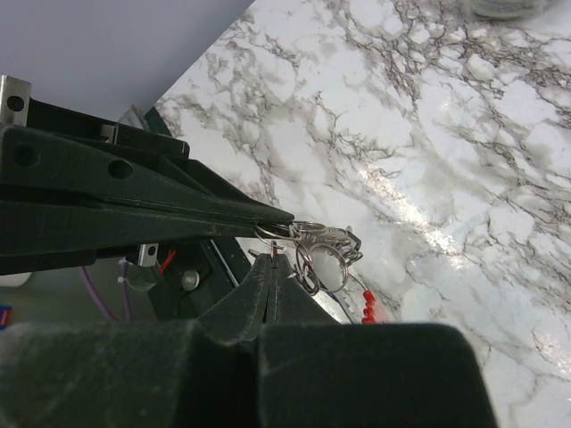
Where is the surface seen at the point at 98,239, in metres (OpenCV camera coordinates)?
(-0.080, 0.010, 0.147)

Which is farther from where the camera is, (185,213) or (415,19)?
(415,19)

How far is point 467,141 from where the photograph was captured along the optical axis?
38.9cm

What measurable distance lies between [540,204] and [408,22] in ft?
0.944

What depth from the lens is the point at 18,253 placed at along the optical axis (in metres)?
0.132

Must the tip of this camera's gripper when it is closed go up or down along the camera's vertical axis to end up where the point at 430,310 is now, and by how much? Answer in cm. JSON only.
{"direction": "down", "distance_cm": 7.8}

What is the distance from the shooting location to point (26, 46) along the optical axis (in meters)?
0.507

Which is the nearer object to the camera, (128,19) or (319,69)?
(319,69)

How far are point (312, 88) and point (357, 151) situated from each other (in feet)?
0.412

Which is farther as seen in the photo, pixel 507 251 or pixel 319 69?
pixel 319 69

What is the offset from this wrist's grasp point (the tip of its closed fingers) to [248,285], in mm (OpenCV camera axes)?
(-6, 2, -43)

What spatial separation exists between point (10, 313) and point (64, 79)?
1.450 ft

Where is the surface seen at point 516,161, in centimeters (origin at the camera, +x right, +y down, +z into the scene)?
(23.9, -5.7, 36.2)

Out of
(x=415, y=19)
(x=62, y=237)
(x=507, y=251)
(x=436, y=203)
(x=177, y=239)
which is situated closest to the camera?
(x=62, y=237)

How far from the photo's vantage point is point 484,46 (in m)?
0.409

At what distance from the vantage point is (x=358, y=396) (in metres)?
0.030

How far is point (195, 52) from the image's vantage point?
64.0cm

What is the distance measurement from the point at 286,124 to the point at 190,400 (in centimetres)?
48.6

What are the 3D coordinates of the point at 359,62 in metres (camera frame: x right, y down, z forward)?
(0.098, -0.210, 0.477)

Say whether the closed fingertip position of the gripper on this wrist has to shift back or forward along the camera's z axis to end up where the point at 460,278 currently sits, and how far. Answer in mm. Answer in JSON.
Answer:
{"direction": "forward", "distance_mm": 206}

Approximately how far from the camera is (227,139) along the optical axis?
0.542 meters

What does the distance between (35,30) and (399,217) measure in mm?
568

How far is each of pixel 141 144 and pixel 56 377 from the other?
0.173 m

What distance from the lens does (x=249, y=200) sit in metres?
0.186

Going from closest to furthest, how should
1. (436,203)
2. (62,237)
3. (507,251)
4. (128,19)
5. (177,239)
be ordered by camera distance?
(62,237) < (177,239) < (507,251) < (436,203) < (128,19)

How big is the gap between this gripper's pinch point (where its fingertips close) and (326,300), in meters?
0.276

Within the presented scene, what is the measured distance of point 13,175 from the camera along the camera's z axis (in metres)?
0.126
